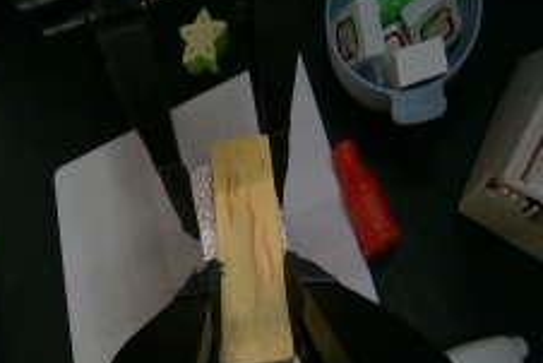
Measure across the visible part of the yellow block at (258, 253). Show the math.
Real size ≈ 2.3 cm
Opposite edges: (219, 255), (282, 252)
Size in the image = √((282 - 219)² + (255 - 252)²) = 63 px
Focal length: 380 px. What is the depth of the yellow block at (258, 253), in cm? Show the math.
Depth = focal length × real size / size in the image = 380 × 2.3 / 63 = 13.9 cm
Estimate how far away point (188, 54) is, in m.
0.343
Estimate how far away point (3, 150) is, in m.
0.409
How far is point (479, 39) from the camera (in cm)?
32.3
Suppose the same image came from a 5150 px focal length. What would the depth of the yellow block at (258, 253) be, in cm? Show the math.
Depth = focal length × real size / size in the image = 5150 × 2.3 / 63 = 188.0 cm
